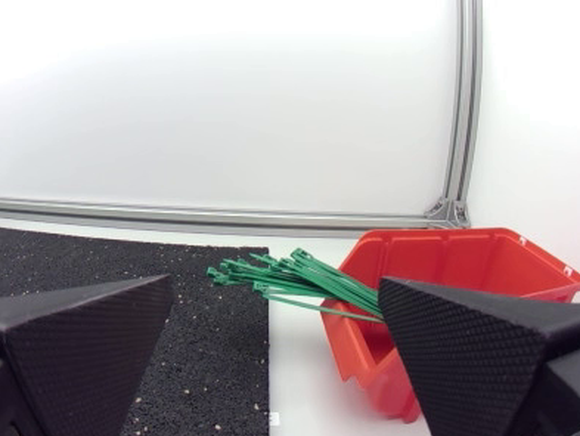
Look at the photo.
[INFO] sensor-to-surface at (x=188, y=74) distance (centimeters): 55.2
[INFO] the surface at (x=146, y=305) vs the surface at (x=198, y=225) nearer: surface at (x=146, y=305)
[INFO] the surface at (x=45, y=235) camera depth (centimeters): 48.9
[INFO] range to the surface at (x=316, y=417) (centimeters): 25.0
